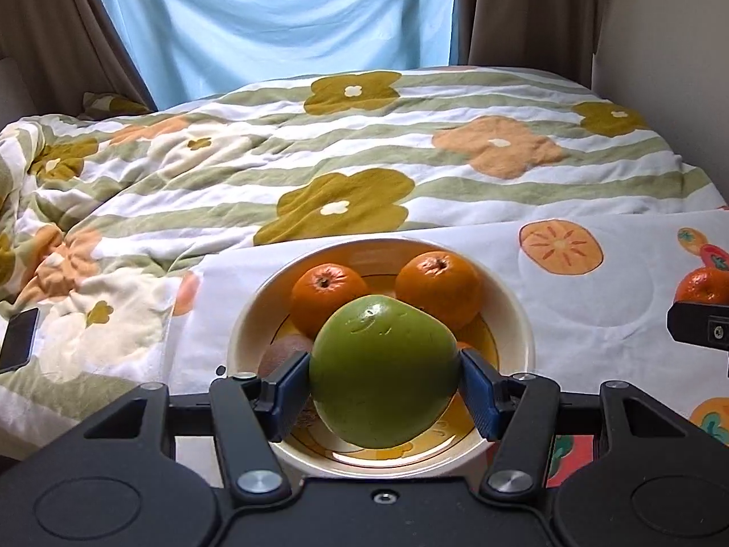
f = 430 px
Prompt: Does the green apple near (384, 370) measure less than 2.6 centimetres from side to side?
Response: No

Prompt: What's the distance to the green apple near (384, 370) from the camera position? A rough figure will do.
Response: Approximately 12 centimetres

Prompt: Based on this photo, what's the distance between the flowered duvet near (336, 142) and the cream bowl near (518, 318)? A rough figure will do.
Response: Approximately 75 centimetres

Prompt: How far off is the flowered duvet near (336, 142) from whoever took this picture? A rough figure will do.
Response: Approximately 93 centimetres

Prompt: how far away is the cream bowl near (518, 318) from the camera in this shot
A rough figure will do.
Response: Approximately 28 centimetres

